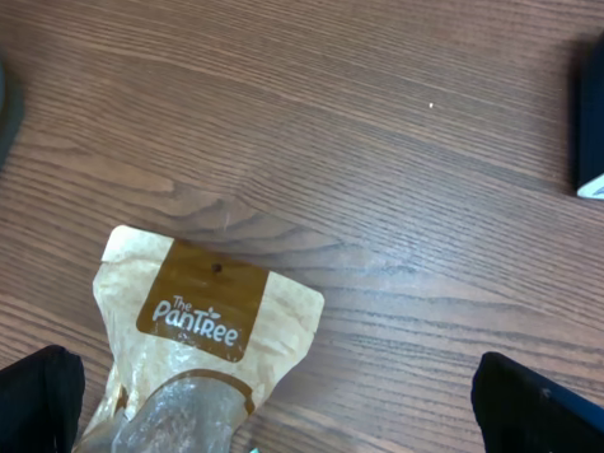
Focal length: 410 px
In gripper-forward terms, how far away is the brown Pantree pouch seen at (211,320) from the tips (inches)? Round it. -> ~5 inches
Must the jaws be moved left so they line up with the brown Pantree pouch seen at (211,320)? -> yes
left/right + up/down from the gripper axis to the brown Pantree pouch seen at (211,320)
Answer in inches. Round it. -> left 1 inch and down 4 inches
